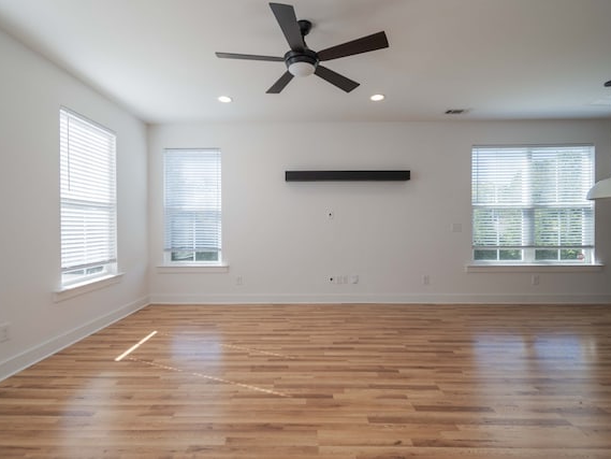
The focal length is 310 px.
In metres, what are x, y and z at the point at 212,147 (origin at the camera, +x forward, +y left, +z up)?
(4.70, 1.43, 1.25)

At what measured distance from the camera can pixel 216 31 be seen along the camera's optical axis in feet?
7.92

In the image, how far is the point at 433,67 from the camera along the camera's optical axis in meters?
3.03

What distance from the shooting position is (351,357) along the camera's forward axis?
283 cm

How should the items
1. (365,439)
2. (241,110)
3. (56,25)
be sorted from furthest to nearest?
(241,110)
(56,25)
(365,439)

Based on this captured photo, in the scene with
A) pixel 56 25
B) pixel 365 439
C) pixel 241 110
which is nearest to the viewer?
pixel 365 439

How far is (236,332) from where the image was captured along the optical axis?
3.45 metres

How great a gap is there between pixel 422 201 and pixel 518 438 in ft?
11.2

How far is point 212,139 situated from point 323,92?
2.00 meters

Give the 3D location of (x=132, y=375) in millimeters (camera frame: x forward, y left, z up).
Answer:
(2467, 1397, -1176)

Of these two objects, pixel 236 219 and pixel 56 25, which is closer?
pixel 56 25

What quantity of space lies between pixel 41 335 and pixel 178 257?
85.0 inches

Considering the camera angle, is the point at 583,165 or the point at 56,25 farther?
the point at 583,165

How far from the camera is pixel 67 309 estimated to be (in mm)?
3070

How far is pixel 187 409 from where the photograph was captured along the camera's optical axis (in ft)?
6.61

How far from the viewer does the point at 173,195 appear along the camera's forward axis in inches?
186

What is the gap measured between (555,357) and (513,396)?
3.36ft

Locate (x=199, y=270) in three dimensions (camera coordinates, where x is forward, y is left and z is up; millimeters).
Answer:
(4712, 1635, -624)

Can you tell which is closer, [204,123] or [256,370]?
[256,370]

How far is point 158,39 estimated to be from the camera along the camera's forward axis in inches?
98.2

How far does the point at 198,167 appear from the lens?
4.73 metres

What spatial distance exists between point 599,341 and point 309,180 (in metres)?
3.76

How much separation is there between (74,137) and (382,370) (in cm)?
378
